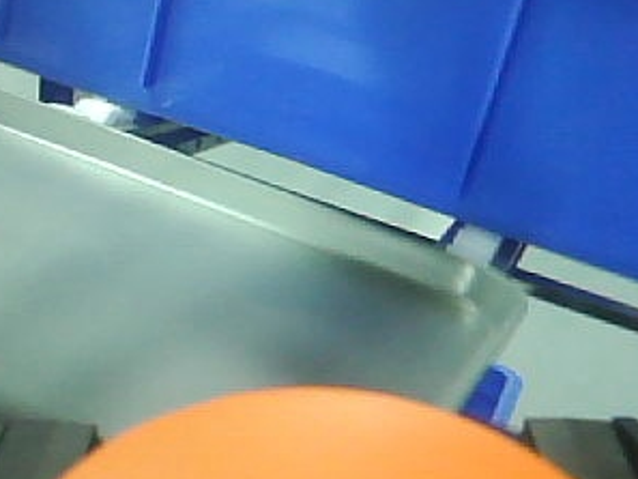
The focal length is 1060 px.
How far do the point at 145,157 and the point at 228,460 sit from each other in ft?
1.342

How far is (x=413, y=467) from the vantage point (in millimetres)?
88

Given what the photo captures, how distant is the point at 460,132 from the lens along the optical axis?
56.0 centimetres

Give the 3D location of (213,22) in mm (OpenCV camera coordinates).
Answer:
(-58, -120, 585)

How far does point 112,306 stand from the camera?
362 mm

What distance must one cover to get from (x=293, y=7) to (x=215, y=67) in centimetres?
5.8

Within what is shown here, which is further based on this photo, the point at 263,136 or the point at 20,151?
the point at 263,136

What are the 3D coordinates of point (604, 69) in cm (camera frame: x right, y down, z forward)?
(14.2, -8.5, 52.9)

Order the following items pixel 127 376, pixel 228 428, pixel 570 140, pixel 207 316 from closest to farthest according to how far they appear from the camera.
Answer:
pixel 228 428, pixel 127 376, pixel 207 316, pixel 570 140

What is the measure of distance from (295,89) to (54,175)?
0.539ft

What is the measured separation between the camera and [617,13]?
51.9 centimetres

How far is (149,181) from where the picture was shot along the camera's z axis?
48.3 centimetres

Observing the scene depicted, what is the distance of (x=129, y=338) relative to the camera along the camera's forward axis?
0.343 m

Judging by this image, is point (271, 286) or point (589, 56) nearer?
point (271, 286)

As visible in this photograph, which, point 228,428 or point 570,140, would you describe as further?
point 570,140

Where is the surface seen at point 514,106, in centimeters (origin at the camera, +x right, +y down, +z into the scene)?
(10.1, -6.9, 54.8)

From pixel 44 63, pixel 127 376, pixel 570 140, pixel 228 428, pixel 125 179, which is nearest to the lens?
pixel 228 428

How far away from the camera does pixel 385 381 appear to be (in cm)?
35.8

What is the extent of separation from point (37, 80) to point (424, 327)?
36.1 cm

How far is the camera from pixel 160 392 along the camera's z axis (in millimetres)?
314

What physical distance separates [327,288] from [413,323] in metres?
0.037

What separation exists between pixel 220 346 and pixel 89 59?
31.5 centimetres

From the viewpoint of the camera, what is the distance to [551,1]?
20.74 inches
